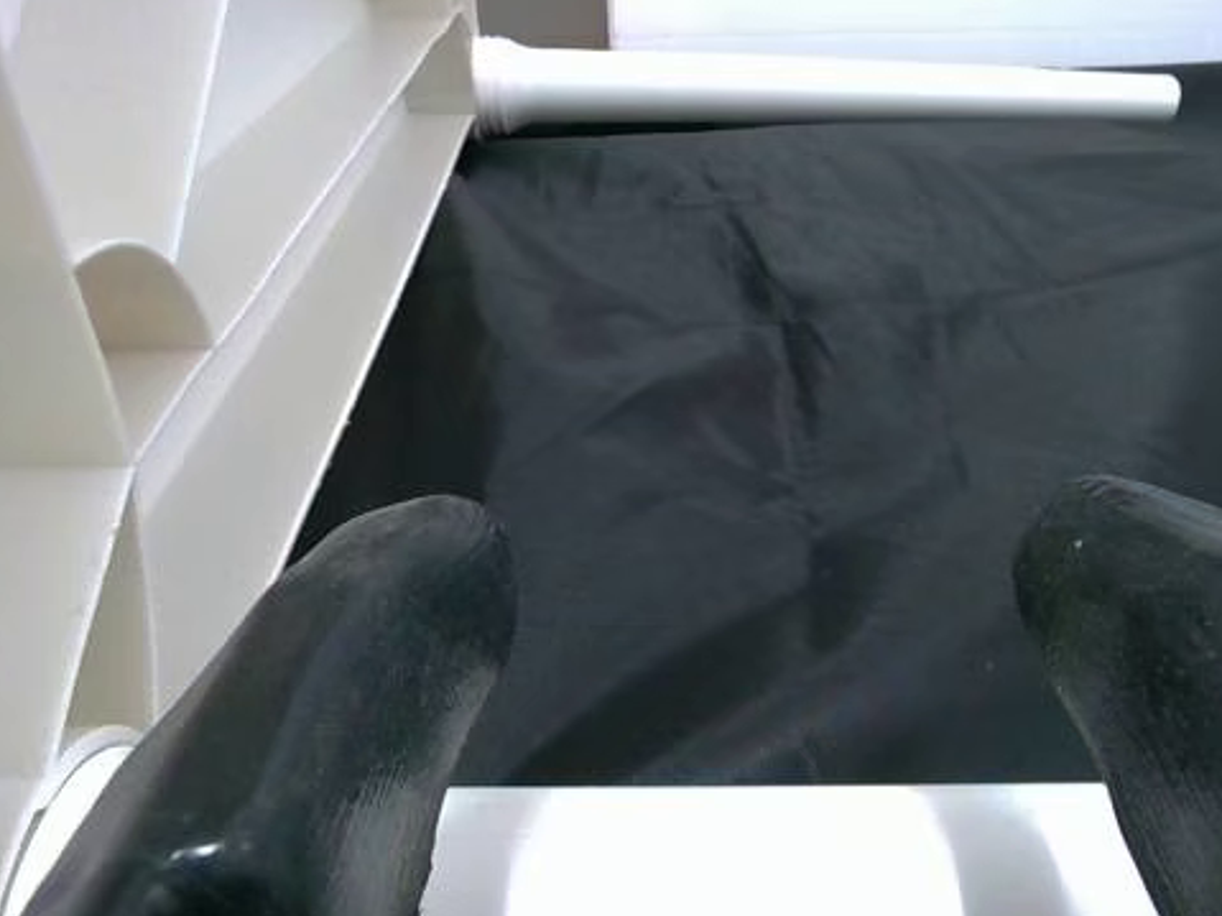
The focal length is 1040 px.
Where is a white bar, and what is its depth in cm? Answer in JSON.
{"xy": [524, 85], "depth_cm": 50.0}
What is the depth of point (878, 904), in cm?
12.4
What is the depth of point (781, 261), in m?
0.393
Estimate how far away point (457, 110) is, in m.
0.488
